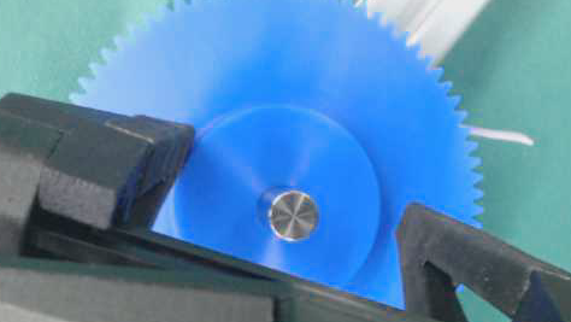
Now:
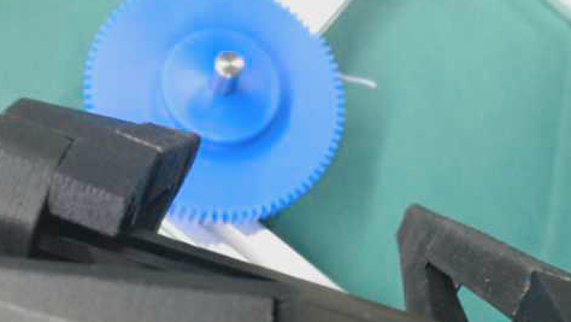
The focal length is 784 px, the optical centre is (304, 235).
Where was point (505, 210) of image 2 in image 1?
out of view
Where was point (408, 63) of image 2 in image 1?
[565, 77]
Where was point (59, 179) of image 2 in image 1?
moved
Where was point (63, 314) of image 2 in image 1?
moved
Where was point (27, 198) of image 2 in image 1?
moved
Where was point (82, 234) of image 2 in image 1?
on the gripper
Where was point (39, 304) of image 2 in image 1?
moved
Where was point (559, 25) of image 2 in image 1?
out of view
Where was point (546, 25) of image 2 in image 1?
out of view
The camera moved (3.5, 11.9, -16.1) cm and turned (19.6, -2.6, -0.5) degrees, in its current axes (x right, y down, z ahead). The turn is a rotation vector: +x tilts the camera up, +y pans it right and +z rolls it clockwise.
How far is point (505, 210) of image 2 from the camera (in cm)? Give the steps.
In image 1: out of view, so can't triangulate
Depth ≈ 38.0 cm
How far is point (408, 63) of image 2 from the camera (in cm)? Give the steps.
In image 1: (565, 77)
Lens distortion: small
Corrected for the turn = (565, 77) rotated by (-19.6, 2.6, 0.5) degrees = (603, 350)
Shift in y = 350 − 63 = 287 px
Pixels from centre = 350 − 235 = 115 px
Depth = (focal length × move down − pixels from centre × move ahead) / shift = (784 × 11.9 − 115 × (-16.1)) / 287 = (9329.6 − (-1851.5)) / 287 = 11181.1 / 287 = 39.0 cm
